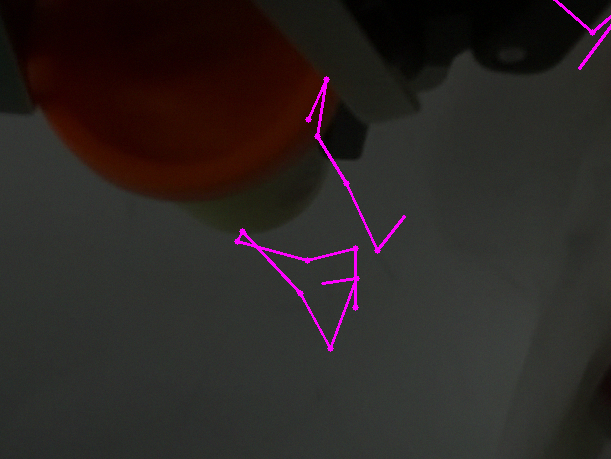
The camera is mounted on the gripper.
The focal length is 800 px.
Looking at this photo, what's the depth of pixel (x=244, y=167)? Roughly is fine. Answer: 13 cm
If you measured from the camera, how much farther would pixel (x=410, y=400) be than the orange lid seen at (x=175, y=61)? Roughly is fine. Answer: 12 cm
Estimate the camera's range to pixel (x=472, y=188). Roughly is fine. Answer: 26 cm
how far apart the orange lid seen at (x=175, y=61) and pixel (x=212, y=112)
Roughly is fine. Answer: 1 cm
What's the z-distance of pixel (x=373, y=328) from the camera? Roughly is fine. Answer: 25 cm
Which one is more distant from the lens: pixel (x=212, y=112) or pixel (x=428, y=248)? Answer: Pixel (x=428, y=248)
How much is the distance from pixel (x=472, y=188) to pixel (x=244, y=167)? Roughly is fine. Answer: 15 cm
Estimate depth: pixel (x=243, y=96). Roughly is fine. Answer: 13 cm
